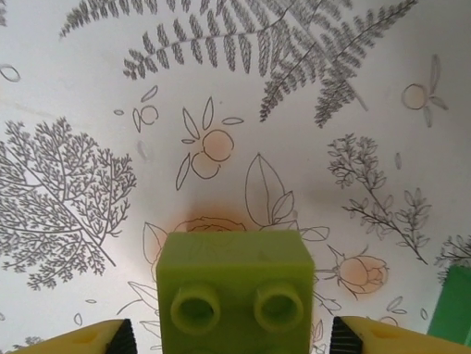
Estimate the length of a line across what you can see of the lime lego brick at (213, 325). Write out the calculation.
True size: about 3.4 cm
Opposite edges: (160, 325), (311, 325)
Apparent size = 311 - 160 = 151 px
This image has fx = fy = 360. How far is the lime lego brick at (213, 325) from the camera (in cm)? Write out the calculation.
Distance = focal length * true size / apparent size = 360 * 3.4 / 151 = 8.1 cm
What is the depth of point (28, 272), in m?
0.13
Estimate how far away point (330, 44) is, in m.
0.11
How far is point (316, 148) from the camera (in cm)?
12.2
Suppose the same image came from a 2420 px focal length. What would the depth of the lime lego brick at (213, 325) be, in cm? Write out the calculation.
Distance = focal length * true size / apparent size = 2420 * 3.4 / 151 = 54.5 cm
